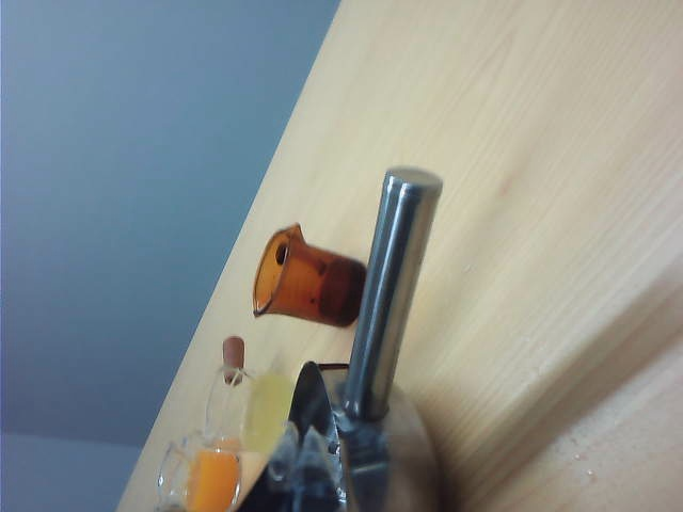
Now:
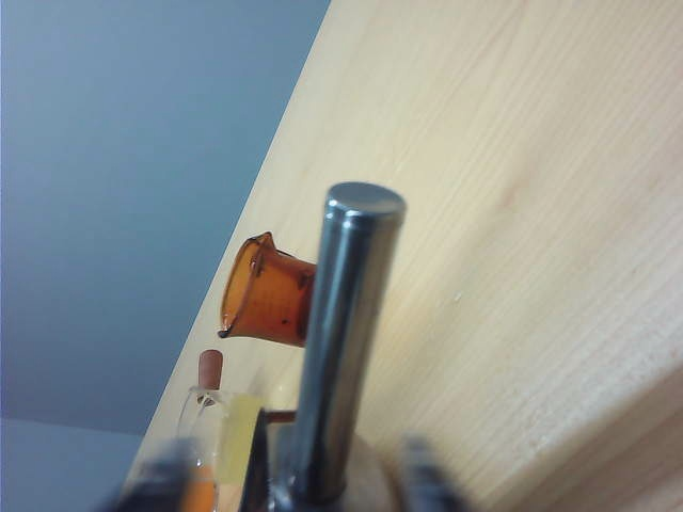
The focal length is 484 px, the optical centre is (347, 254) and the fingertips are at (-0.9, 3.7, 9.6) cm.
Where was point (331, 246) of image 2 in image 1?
[389, 212]
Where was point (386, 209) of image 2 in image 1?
[431, 183]
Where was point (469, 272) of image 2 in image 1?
[476, 247]
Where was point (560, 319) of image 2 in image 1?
[552, 273]
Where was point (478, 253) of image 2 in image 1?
[483, 231]
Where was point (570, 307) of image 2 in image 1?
[559, 264]
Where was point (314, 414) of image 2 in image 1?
[370, 345]
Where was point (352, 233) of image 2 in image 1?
[405, 201]
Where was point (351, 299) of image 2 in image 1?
[404, 250]
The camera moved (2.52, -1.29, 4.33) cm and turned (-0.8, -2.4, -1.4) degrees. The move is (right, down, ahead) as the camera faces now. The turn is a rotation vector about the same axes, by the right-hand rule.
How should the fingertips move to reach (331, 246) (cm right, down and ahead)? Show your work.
Same point in image 1: (389, 212)
Lens distortion: small
With the camera's turn undone = (389, 212) rotated by (0.8, 2.4, 1.4) degrees = (411, 206)
Shift in x = 411 - 331 = 80 px
Pixels from centre = 411 - 347 = 64 px
Depth = (focal length * move right - pixels from centre * move ahead) / shift = (484 * 2.52 - 64 * 4.33) / 80 = (1219.68 - 277.12) / 80 = 942.56 / 80 = 11.8 cm
Right of the camera = (x - centre x) * depth / focal length = (331 - 347) * 11.8 / 484 = -0.4 cm
Down from the camera = (y - centre y) * depth / focal length = (246 - 254) * 11.8 / 484 = -0.2 cm
Offset = (right, down, depth) - fingertips = (-0.4, -0.2, 11.8) - (-0.9, 3.7, 9.6) = (0.5, -3.9, 2.2) cm
Between the fingers? no
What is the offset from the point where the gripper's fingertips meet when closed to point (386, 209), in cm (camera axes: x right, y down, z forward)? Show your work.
Same point in image 1: (431, 183)
Lens distortion: small
With the camera's turn undone = (431, 183) rotated by (0.8, 2.4, 1.4) degrees = (454, 178)
Shift in x = 454 - 386 = 68 px
Pixels from centre = 454 - 347 = 107 px
Depth = (focal length * move right - pixels from centre * move ahead) / shift = (484 * 2.52 - 107 * 4.33) / 68 = (1219.68 - 463.31) / 68 = 756.37 / 68 = 11.1 cm
Right of the camera = (x - centre x) * depth / focal length = (386 - 347) * 11.1 / 484 = 0.9 cm
Down from the camera = (y - centre y) * depth / focal length = (209 - 254) * 11.1 / 484 = -1.0 cm
Offset = (right, down, depth) - fingertips = (0.9, -1.0, 11.1) - (-0.9, 3.7, 9.6) = (1.8, -4.7, 1.5) cm
Between the fingers? no
